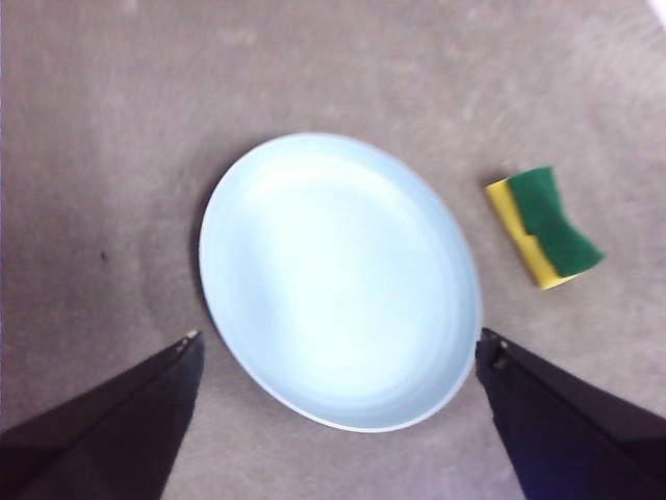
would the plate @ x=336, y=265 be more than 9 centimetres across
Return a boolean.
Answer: true
